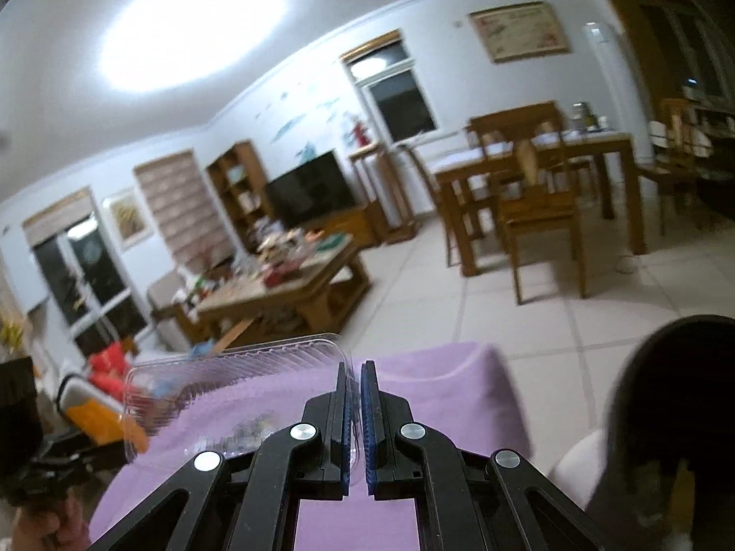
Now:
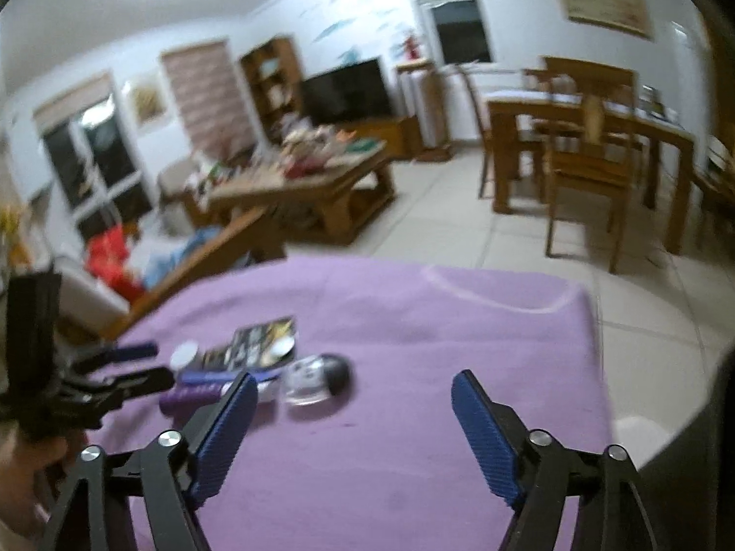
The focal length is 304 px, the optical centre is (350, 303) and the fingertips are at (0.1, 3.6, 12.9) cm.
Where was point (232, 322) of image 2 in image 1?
[231, 420]
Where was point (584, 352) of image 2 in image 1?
[479, 398]
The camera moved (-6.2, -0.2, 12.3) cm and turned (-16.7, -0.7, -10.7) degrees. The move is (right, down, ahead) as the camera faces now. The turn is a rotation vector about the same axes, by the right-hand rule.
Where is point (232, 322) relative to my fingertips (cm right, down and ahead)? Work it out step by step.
Same point in image 1: (231, 420)
Lens distortion: too large to triangulate
Estimated depth ≈ 31.9 cm
Right of the camera ≈ -13.1 cm
Down from the camera ≈ 2.1 cm
Offset = (right, down, depth) - fingertips = (-13.1, 2.1, 31.9) - (0.1, 3.6, 12.9) = (-13.2, -1.5, 19.0) cm
Between the fingers? no
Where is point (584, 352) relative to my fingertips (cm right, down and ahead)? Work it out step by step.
Same point in image 1: (479, 398)
Lens distortion: too large to triangulate
Estimated depth ≈ 18.2 cm
Right of the camera ≈ 18.3 cm
Down from the camera ≈ 3.8 cm
Offset = (right, down, depth) - fingertips = (18.3, 3.8, 18.2) - (0.1, 3.6, 12.9) = (18.2, 0.2, 5.3) cm
Between the fingers? no
